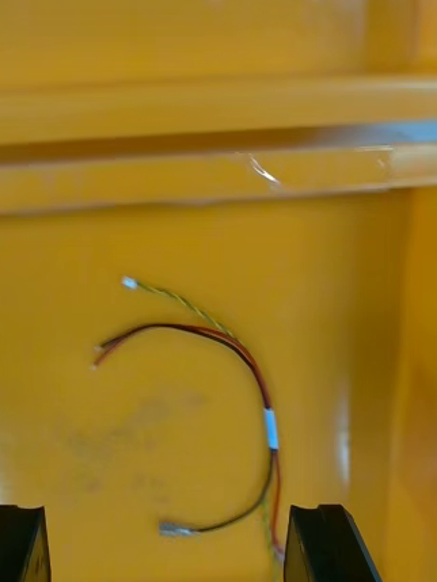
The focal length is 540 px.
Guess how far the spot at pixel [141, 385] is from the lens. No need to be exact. Around 27 centimetres.
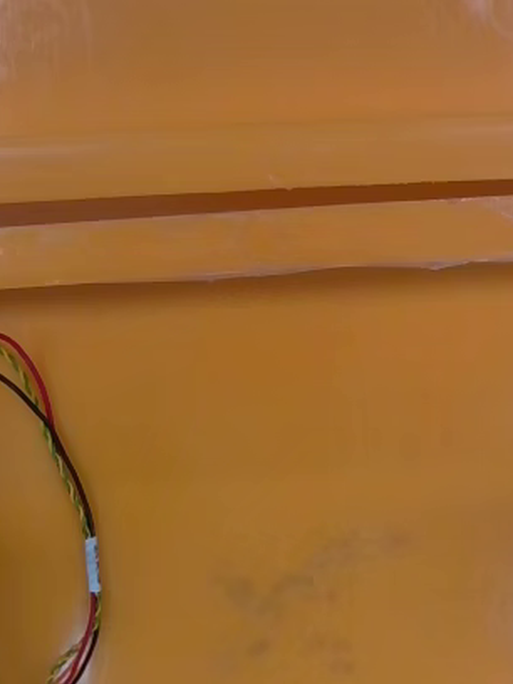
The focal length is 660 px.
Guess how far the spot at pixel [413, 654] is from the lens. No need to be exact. Around 26 centimetres.
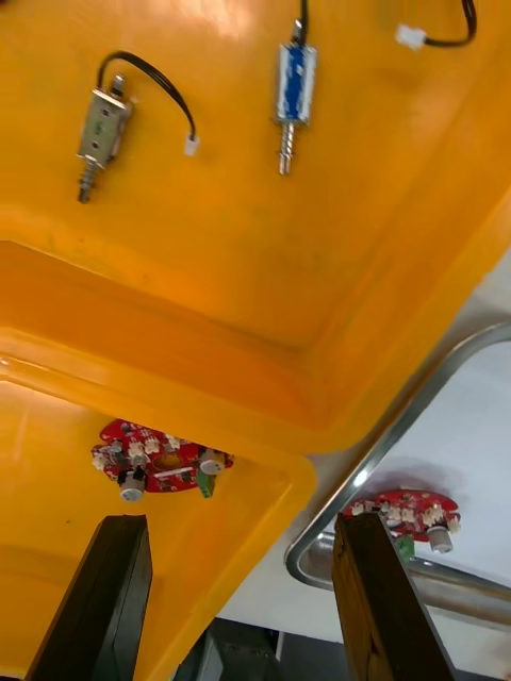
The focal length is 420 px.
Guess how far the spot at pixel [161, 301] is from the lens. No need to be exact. Around 24 centimetres.
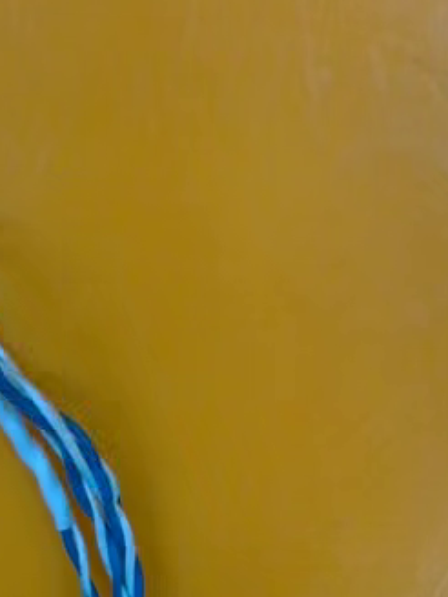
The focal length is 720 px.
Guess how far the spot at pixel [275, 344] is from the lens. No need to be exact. Around 8 centimetres.
